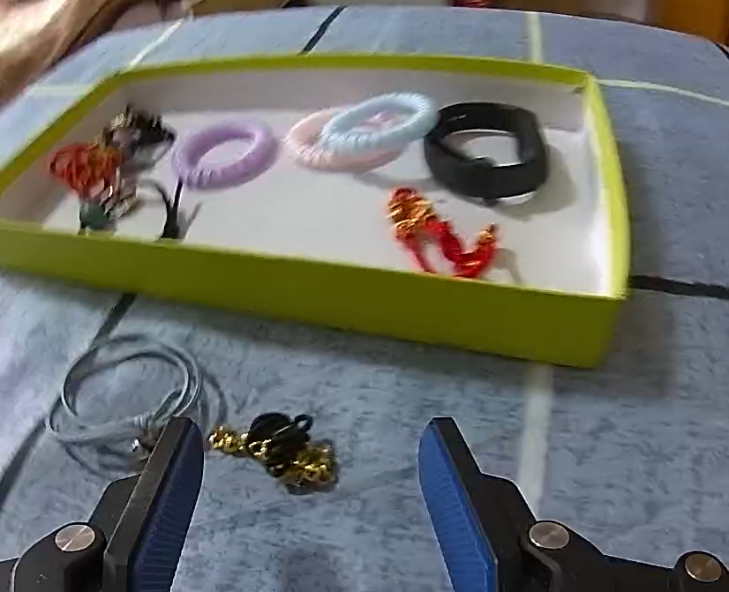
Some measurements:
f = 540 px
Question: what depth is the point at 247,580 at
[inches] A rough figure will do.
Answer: Roughly 5 inches.

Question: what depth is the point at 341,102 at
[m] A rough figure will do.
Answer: Roughly 0.28 metres.

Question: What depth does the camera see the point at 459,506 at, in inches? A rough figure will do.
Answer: Roughly 4 inches.

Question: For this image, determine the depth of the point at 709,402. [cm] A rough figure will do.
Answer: Roughly 15 centimetres.

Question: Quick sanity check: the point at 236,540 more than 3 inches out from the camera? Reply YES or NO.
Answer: YES.

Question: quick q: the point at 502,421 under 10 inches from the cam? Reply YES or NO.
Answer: YES.

